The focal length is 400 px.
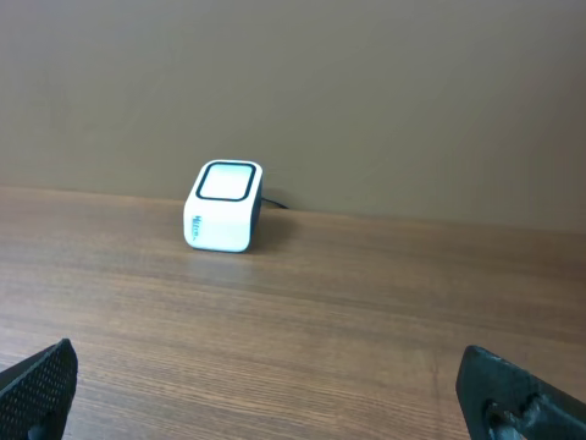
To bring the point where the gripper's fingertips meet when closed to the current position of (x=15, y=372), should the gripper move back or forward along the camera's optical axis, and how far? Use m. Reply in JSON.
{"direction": "back", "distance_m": 0.023}

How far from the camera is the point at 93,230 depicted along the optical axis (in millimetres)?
558

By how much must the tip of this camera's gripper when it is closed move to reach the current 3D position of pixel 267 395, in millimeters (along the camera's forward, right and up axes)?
(215, -13, -103)

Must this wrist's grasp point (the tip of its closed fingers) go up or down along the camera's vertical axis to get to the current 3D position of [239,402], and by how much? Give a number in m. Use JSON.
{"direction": "down", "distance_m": 0.106}

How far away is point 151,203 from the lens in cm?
65.1

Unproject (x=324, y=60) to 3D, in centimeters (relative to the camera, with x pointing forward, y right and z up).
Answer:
(54.5, 4.2, 21.8)

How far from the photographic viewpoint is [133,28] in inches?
22.20

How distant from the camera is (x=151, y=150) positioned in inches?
25.25

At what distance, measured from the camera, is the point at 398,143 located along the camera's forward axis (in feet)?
1.897

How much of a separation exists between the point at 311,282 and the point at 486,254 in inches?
9.50

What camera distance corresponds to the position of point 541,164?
56.1 centimetres

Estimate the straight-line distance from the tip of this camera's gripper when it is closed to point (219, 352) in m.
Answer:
0.275

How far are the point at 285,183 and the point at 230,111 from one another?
0.139 metres

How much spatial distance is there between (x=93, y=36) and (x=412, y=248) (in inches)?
21.99

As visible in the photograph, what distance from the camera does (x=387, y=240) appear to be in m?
0.555

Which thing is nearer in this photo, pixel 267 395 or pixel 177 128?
pixel 267 395

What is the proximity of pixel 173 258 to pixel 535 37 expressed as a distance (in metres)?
0.522

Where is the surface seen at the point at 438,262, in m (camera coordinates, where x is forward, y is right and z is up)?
(0.507, 0.182, -0.053)

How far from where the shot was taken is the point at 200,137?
0.618 metres

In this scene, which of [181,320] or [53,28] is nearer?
[181,320]

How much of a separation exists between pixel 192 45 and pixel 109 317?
39.3 cm

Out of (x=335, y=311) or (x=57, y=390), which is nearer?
(x=57, y=390)

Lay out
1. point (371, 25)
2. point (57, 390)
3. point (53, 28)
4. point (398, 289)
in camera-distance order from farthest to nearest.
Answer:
point (53, 28) → point (371, 25) → point (398, 289) → point (57, 390)

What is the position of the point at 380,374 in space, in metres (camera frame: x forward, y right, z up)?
(0.335, 0.073, -0.129)

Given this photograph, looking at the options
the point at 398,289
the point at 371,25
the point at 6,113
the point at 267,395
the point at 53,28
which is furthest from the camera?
the point at 6,113

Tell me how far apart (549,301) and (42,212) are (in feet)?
2.323

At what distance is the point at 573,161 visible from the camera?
554 millimetres
